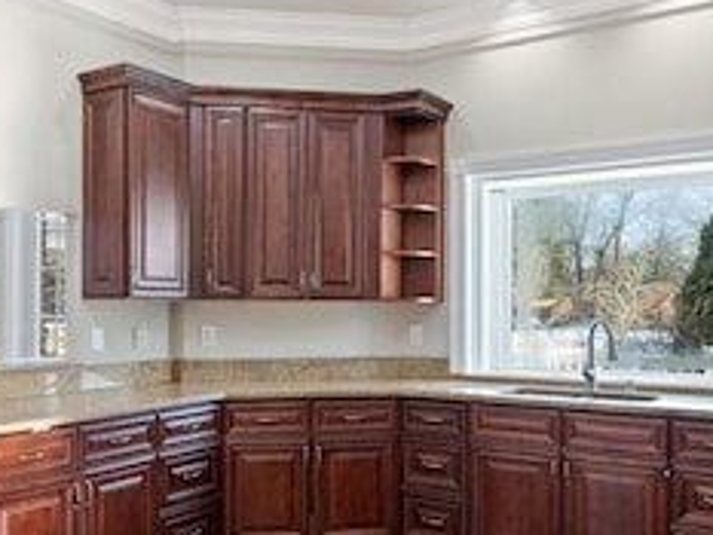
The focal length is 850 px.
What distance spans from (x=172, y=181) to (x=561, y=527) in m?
2.56

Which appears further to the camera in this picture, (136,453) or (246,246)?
(246,246)

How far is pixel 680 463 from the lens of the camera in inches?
147

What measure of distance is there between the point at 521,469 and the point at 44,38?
10.2 feet

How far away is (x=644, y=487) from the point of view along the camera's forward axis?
3.81 meters

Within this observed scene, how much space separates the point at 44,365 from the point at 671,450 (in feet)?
9.47

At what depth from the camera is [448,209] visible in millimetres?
4929

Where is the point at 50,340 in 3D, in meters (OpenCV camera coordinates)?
(-1.49, 0.36, 4.00)

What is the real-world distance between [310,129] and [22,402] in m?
2.04

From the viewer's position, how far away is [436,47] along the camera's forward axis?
497 centimetres

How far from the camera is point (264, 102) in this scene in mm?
4564

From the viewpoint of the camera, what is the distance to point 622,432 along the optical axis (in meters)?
3.87

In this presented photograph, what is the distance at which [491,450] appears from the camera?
4.15 m

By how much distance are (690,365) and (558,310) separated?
735 mm

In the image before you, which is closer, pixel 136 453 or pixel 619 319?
pixel 136 453

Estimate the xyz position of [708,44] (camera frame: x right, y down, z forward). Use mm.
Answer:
(1680, -1063, 4305)

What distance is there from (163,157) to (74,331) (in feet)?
3.26

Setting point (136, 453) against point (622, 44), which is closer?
point (136, 453)

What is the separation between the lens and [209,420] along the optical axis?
4.03 m

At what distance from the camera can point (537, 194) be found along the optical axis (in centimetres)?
493

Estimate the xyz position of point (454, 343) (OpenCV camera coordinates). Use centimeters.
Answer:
(54, 45, 489)
